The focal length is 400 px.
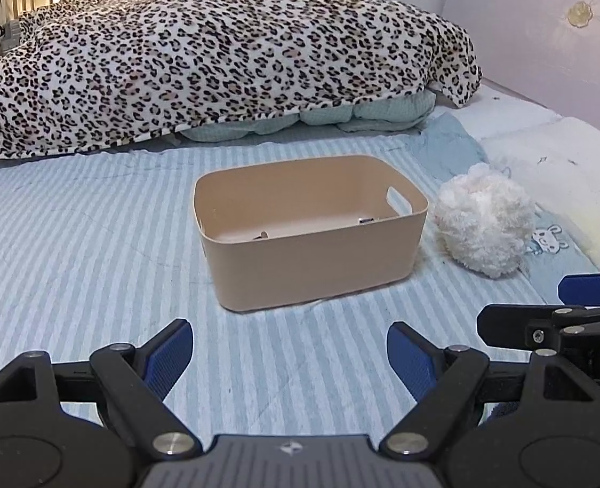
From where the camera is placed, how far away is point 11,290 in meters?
0.47

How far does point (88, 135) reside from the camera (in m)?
0.83

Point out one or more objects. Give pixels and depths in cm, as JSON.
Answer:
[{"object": "beige plastic bin", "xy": [312, 257], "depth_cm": 46.0}, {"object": "leopard-print blanket", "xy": [205, 48], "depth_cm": 80.0}, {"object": "white fluffy plush toy", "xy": [482, 219], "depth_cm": 53.6}, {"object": "lilac headboard", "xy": [583, 32], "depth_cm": 80.2}]

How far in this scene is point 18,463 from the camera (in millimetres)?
45

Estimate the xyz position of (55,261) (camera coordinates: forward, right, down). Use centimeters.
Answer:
(53.7, -37.9, 3.0)

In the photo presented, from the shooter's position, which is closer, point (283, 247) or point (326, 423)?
point (326, 423)

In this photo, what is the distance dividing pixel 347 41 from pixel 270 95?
0.750 ft

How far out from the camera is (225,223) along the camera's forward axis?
62.3cm

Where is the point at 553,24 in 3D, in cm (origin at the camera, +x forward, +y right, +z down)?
(90.6, 79.0, -66.5)

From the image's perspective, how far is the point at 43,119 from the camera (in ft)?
2.57

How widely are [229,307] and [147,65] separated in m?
0.62

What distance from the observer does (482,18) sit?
4.006 feet

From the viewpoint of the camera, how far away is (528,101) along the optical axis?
1.08 meters

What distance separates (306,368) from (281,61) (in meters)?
0.69

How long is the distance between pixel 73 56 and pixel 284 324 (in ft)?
2.70

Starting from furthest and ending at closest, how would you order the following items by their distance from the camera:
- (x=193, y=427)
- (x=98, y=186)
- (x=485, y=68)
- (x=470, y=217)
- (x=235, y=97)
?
(x=485, y=68)
(x=235, y=97)
(x=98, y=186)
(x=470, y=217)
(x=193, y=427)

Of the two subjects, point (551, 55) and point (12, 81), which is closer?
point (12, 81)

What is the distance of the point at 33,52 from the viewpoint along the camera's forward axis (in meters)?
0.77
